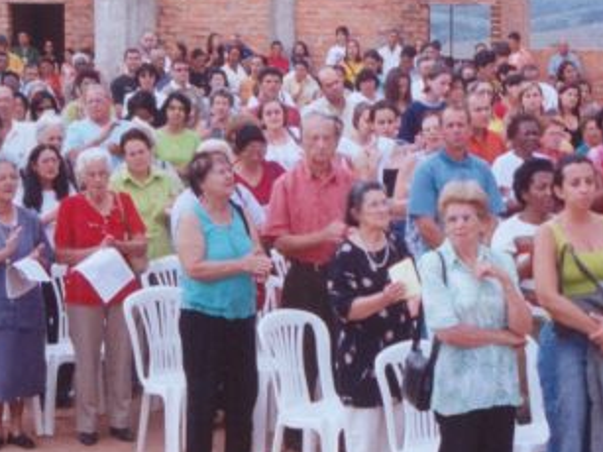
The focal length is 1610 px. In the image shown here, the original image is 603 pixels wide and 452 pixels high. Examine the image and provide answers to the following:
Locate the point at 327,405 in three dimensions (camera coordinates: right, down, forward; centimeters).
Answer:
(11, 78, 709)

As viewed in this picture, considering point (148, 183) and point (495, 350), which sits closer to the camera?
point (495, 350)

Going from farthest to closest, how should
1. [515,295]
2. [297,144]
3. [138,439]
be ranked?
[297,144] → [138,439] → [515,295]

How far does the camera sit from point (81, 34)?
2185 centimetres

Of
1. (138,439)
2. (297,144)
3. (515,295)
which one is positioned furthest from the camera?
(297,144)

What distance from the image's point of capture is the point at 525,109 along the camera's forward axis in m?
10.1

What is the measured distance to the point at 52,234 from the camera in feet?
29.1

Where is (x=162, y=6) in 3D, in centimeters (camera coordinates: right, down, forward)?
(-189, -297, 2186)

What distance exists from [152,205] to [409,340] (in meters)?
2.22

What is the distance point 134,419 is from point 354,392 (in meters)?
2.15

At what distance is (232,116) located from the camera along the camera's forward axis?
34.6 feet

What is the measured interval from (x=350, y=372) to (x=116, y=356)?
5.88 feet

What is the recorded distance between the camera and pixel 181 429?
8078 millimetres

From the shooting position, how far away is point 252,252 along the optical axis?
756 centimetres

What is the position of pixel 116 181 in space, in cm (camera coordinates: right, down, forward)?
(-99, -24, 872)

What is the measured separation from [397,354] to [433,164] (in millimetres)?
1403

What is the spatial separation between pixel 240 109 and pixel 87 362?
414 centimetres

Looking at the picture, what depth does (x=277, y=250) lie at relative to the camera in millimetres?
7612

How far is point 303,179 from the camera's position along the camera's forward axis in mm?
7604

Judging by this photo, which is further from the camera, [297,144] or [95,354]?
[297,144]

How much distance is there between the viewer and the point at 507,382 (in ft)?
19.9

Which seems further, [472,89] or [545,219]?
[472,89]

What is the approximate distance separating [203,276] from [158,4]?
15.0 m
